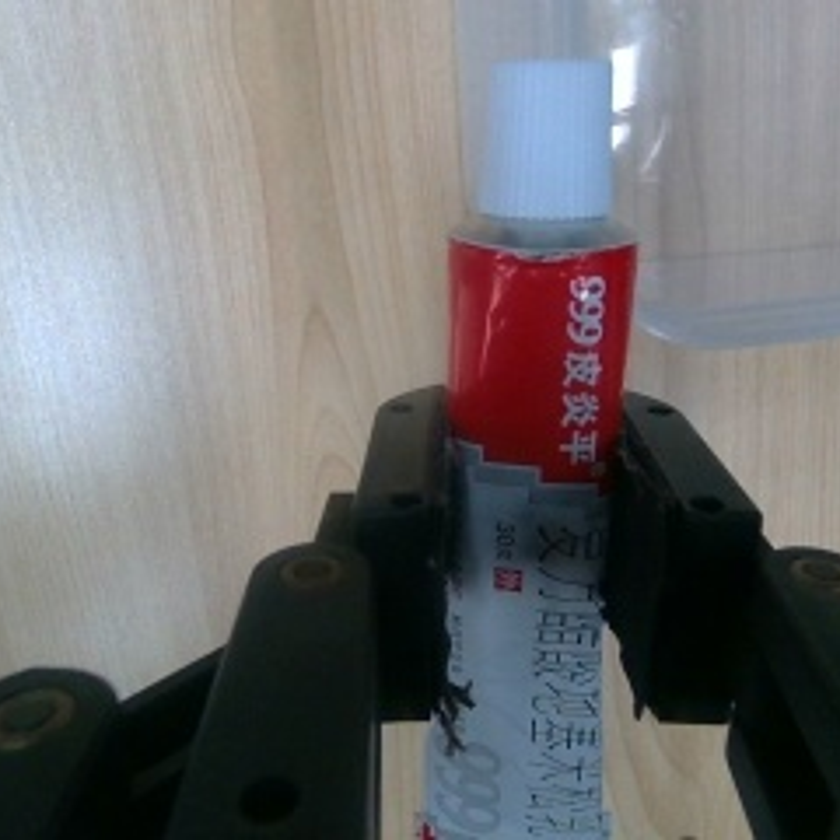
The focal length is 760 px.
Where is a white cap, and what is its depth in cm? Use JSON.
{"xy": [547, 134], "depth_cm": 8.3}
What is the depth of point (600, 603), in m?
0.092
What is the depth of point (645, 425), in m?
0.093
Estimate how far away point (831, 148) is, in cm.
24.8
